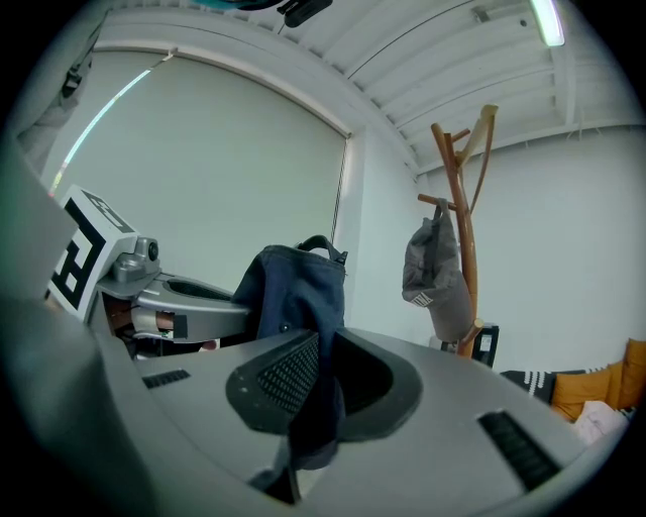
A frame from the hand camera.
What is the depth value of the stand at [461, 202]? Approximately 26.6 cm
What distance is the cap at [436, 272] from the camera at? Approximately 25.7 cm
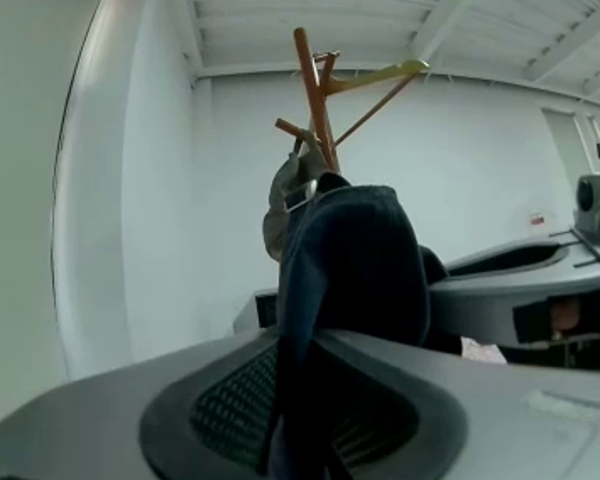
What is the depth value of the blue cloth at [337, 294]? Approximately 11.8 cm
What distance is point [330, 103] from the camera at? Approximately 190.9 cm
